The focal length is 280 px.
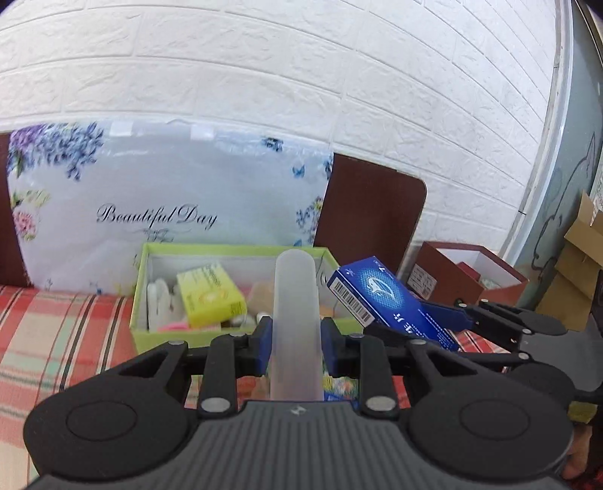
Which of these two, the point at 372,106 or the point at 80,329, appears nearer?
the point at 80,329

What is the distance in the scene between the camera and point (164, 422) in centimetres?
5.0

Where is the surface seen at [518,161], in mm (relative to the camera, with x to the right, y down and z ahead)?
(616, -260, 567)

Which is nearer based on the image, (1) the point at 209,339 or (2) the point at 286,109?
(1) the point at 209,339

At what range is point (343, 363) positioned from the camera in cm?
9.2

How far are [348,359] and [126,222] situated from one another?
0.351 metres

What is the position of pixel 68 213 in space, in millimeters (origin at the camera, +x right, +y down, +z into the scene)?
(-312, -57, 283)

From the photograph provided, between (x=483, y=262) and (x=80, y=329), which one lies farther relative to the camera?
(x=483, y=262)

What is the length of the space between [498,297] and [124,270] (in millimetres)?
673

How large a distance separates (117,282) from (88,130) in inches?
8.93

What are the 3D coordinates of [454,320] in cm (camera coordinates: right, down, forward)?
(11.9, 5.0, 18.5)

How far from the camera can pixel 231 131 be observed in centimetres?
32.7

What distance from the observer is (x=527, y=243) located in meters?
0.730

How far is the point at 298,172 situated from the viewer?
0.378 meters

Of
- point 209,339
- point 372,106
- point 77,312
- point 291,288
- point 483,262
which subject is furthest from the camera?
point 483,262

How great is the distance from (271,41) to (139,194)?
266 millimetres

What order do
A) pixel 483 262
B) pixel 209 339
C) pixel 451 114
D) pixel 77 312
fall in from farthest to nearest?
pixel 483 262, pixel 451 114, pixel 77 312, pixel 209 339

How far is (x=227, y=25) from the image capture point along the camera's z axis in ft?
0.851

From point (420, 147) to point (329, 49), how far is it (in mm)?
242

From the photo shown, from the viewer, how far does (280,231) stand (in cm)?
41.4

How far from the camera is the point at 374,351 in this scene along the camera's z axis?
0.086m

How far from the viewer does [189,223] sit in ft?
1.182

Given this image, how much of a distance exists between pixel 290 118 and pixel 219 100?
10.2cm
